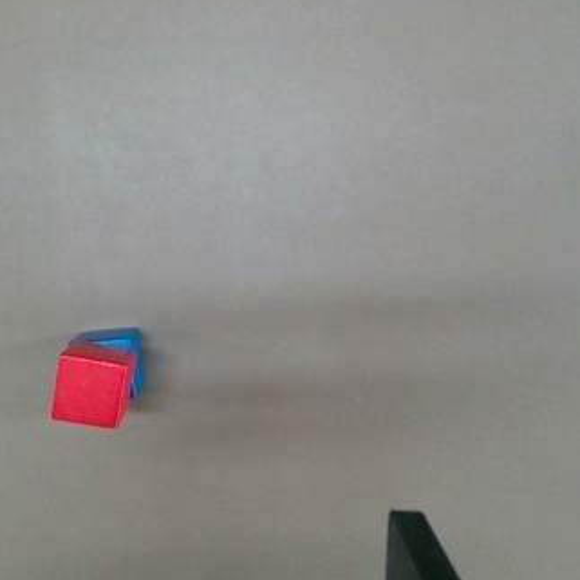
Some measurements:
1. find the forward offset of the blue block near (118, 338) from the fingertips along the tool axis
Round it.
About 39 centimetres.
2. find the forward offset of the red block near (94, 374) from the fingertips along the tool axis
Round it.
About 33 centimetres.
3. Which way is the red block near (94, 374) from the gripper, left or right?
Left!
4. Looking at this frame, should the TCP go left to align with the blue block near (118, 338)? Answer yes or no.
Yes
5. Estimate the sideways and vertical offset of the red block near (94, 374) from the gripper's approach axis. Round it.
8 centimetres left and 5 centimetres down.
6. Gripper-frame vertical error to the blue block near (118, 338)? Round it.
4 centimetres down.
